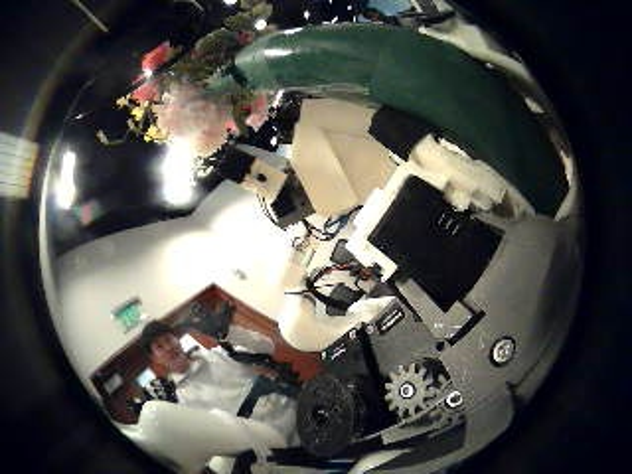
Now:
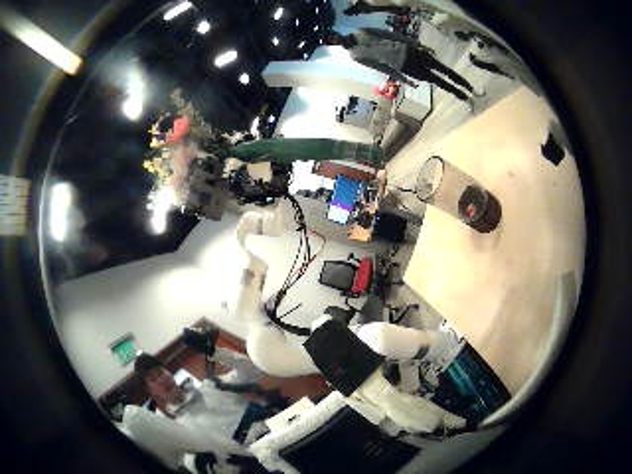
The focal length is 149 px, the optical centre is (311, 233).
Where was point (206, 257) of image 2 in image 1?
[221, 223]
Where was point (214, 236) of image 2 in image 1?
[229, 202]
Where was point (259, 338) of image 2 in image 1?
[295, 312]
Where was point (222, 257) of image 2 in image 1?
[237, 224]
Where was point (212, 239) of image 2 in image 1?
[228, 205]
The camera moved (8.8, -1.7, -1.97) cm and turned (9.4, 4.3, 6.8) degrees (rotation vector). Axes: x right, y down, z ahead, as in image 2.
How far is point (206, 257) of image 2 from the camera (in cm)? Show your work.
Same point in image 1: (221, 223)
Lens distortion: too large to triangulate
Depth by eye ≈ 213.3 cm
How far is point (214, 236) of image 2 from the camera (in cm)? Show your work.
Same point in image 1: (229, 202)
Lens distortion: too large to triangulate
Depth by eye ≈ 251.3 cm
